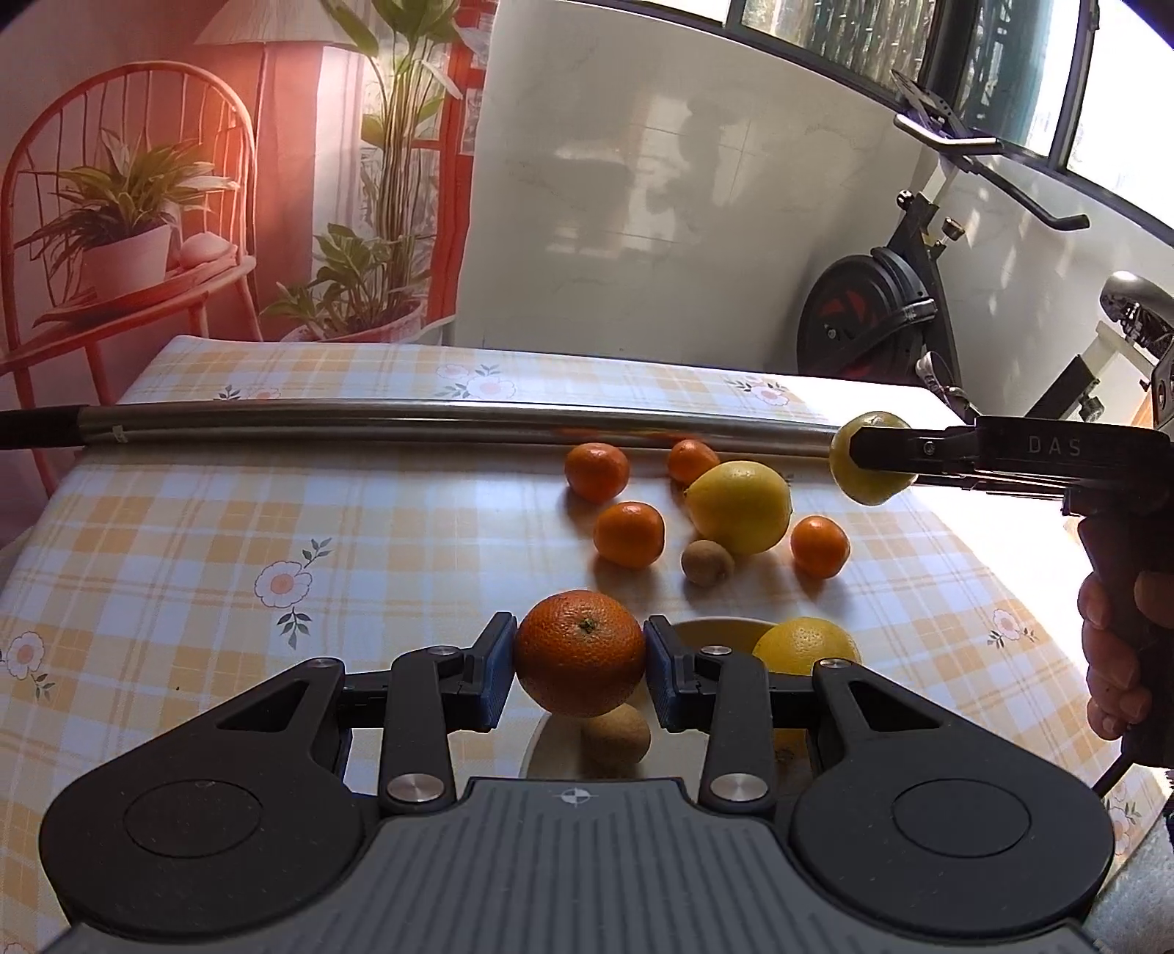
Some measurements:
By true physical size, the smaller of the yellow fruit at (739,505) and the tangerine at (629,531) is the tangerine.
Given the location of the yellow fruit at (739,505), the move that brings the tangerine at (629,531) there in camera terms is 6.4 centimeters to the right, 1.3 centimeters up and 1.3 centimeters forward.
